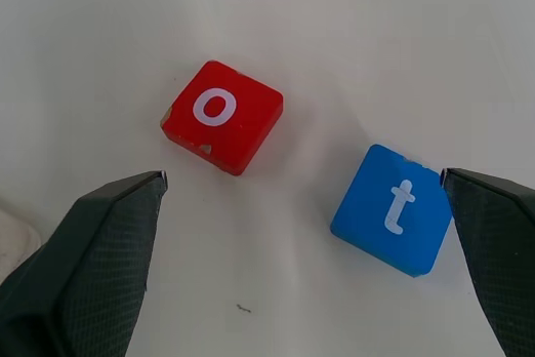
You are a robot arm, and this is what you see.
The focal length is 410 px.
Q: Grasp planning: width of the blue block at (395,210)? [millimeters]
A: Approximately 32 mm.
